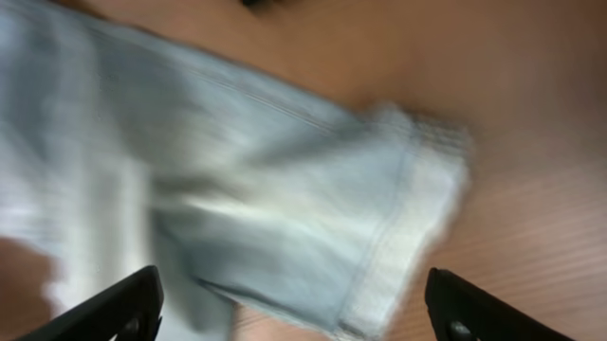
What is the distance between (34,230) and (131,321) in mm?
322

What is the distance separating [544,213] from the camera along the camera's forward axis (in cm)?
21.2

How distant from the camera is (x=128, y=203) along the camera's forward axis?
278 mm

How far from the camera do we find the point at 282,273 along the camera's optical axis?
0.861ft

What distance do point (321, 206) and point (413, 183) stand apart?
0.233 ft

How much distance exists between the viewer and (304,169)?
24.0 cm

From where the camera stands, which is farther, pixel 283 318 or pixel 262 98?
pixel 283 318

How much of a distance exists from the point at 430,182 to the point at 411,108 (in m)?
0.055

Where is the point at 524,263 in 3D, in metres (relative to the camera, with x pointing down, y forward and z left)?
(0.069, 0.222, -0.163)

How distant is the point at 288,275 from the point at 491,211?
16.4cm

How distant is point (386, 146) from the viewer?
224 millimetres

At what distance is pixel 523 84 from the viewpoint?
0.199 m

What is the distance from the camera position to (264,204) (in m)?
0.252

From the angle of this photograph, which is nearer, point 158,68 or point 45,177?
point 158,68

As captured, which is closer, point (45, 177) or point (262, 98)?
point (262, 98)

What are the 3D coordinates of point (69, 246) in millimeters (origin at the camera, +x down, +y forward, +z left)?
(77, 302, 229)

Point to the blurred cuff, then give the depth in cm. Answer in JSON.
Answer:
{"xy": [408, 218], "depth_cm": 23.2}

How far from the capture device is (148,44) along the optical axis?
0.800ft
